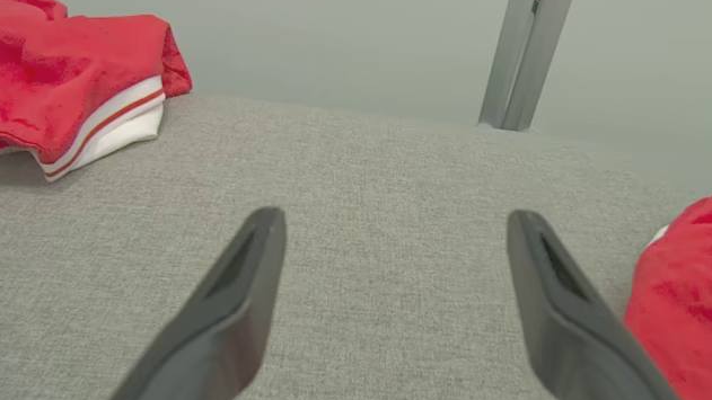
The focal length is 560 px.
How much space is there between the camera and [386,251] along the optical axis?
0.929 feet

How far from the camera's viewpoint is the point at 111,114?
34.0 cm

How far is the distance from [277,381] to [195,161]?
0.171 m

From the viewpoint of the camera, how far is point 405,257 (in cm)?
28.1

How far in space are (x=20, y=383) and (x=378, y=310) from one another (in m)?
0.142

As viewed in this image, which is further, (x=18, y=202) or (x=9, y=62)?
(x=9, y=62)

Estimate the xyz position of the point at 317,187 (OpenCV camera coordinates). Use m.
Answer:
(-0.022, -0.008, 0.328)

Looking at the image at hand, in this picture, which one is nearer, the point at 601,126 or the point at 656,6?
the point at 656,6

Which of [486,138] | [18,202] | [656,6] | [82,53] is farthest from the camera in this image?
[656,6]

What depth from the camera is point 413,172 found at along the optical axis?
1.168 feet

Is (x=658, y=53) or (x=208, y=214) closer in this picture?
(x=208, y=214)

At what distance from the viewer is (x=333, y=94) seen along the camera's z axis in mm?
744

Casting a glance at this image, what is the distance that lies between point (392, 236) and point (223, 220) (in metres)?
0.089

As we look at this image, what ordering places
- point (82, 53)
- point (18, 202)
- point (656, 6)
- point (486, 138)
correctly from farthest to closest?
point (656, 6) → point (486, 138) → point (82, 53) → point (18, 202)

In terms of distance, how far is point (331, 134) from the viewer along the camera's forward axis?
396mm

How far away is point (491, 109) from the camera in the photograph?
0.750m

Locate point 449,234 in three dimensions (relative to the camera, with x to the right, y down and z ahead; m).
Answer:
(0.052, 0.019, 0.300)

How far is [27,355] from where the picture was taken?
215mm

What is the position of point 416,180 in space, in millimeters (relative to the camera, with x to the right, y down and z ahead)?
(39, -12, 348)

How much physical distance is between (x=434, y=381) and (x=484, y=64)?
570mm

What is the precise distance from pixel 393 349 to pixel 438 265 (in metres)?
0.061

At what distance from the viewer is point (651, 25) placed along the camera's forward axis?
2.217 ft

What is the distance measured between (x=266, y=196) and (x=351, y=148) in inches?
3.48
